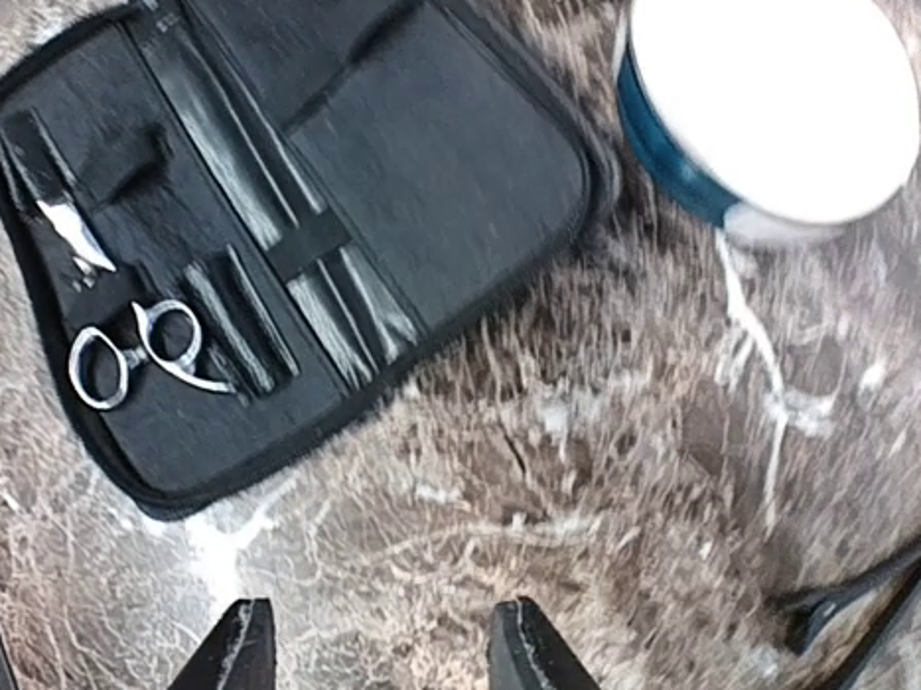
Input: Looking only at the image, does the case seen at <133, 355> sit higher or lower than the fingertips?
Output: Higher
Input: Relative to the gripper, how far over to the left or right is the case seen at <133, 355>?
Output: Left 9.3 cm
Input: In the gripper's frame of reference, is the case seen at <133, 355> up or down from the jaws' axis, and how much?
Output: Down 3.8 cm
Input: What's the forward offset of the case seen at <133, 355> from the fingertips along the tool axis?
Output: Roughly 14.2 cm
